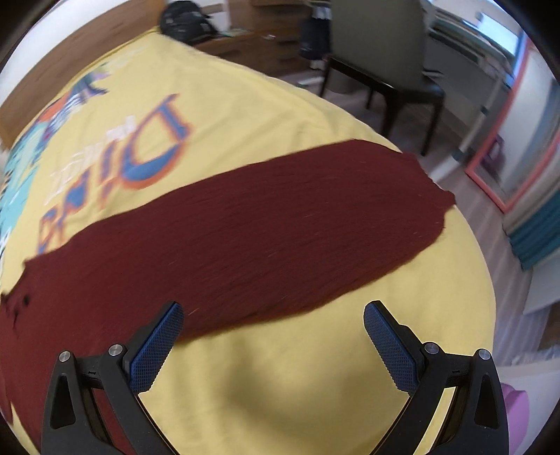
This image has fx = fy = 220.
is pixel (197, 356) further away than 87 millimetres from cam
yes
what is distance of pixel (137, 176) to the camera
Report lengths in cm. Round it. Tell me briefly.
Pixel (137, 176) sits 24 centimetres from the camera.
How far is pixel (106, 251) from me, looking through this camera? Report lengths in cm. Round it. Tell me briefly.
The distance between the lens and pixel (106, 251) is 19 centimetres.
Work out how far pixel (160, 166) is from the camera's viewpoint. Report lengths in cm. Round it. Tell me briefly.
Along the camera's viewing axis, pixel (160, 166) is 24 centimetres out.
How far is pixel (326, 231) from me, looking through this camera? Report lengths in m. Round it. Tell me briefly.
In this image, the depth of pixel (326, 231) is roughly 0.19 metres.
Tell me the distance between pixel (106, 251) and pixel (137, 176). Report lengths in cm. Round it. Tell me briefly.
A straight line from pixel (106, 251) to pixel (137, 176) would be 11 centimetres long.
